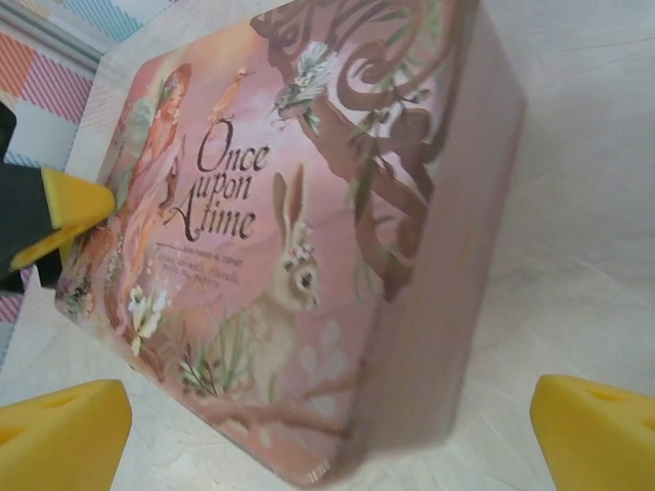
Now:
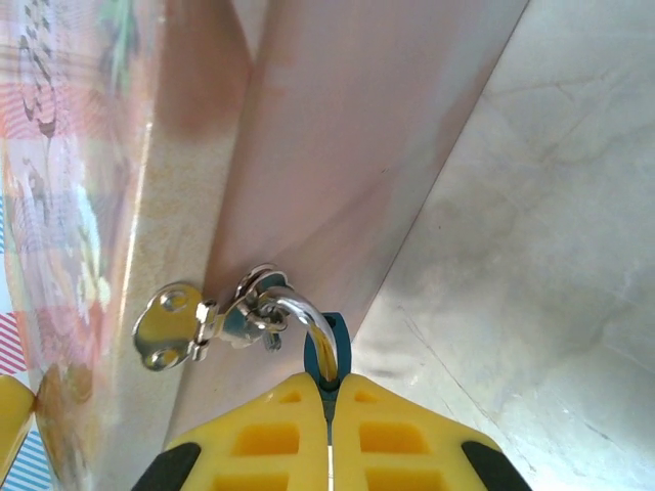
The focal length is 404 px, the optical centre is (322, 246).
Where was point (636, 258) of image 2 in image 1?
[476, 337]
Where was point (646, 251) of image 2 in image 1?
[481, 335]
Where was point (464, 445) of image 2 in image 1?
on the gripper
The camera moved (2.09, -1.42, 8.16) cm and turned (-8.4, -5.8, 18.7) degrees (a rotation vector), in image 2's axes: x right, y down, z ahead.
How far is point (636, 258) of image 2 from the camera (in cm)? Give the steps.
Match in image 1: (476, 337)
Lens distortion: small
Without the rotation = (476, 337) rotated by (8.4, 5.8, -18.7) degrees = (534, 218)
Shift in x = 534 - 636 = -102 px
Pixels from centre = 534 - 322 = 212 px
Depth = (focal length * move right - pixels from centre * move ahead) / shift = (404 * 2.09 - 212 * 8.16) / (-102) = (844.36 - 1729.92) / (-102) = -885.56 / (-102) = 8.7 cm
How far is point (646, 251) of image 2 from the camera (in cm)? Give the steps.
Match in image 1: (481, 335)
Lens distortion: small
Without the rotation = (481, 335) rotated by (8.4, 5.8, -18.7) degrees = (539, 214)
Shift in x = 539 - 646 = -107 px
Pixels from centre = 539 - 322 = 217 px
Depth = (focal length * move right - pixels from centre * move ahead) / shift = (404 * 2.09 - 217 * 8.16) / (-107) = (844.36 - 1770.72) / (-107) = -926.36 / (-107) = 8.7 cm
